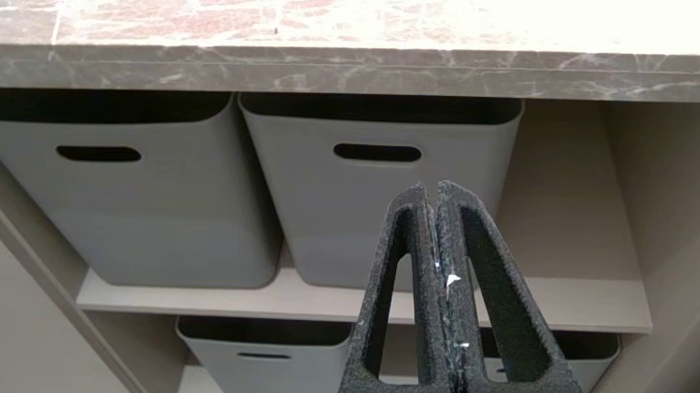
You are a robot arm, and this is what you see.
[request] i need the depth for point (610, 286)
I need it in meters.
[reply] 0.735 meters.
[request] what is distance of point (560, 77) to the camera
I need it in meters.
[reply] 0.377 meters.
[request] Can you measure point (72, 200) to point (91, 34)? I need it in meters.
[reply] 0.284 meters.
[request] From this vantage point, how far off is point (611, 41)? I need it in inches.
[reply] 14.5 inches.
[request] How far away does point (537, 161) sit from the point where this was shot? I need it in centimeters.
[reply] 88.1 centimeters.
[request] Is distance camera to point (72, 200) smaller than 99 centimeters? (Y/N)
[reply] Y.
